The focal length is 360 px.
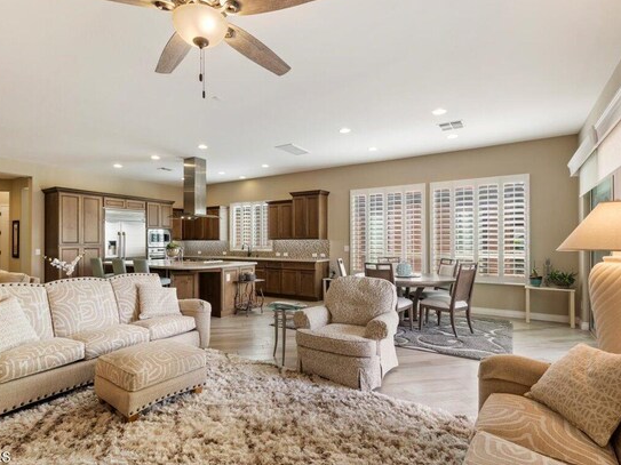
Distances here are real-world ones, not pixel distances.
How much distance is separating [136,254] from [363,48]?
749 cm

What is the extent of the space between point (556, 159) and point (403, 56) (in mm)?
4086

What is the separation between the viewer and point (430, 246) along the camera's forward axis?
22.5 ft

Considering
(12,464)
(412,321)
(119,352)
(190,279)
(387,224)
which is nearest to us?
(12,464)

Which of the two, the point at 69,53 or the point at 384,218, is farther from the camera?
the point at 384,218

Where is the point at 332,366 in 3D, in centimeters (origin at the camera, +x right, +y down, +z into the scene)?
(19, 120, 321)

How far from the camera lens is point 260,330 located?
16.7 ft

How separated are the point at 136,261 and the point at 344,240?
13.9 ft

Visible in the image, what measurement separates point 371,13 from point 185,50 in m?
1.34

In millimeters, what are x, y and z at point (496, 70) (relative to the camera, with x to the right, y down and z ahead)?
(1790, -1565, 3536)

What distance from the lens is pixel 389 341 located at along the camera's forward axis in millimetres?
3443

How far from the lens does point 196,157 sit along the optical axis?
22.4ft

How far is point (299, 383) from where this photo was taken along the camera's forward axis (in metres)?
3.17

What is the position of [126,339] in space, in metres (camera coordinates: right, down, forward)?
(-1.70, 0.99, 3.20)

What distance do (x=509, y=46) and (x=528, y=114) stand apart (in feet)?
6.74

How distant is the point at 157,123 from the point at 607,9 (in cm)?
482

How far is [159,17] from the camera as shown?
2585 millimetres

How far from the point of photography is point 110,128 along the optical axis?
5.07 m

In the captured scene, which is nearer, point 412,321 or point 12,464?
point 12,464

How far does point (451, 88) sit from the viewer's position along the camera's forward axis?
12.8 feet

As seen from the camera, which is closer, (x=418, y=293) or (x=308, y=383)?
(x=308, y=383)

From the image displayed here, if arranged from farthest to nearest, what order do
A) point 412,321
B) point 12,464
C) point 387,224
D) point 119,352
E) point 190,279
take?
point 387,224 > point 190,279 > point 412,321 > point 119,352 > point 12,464

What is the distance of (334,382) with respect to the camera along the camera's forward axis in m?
3.19
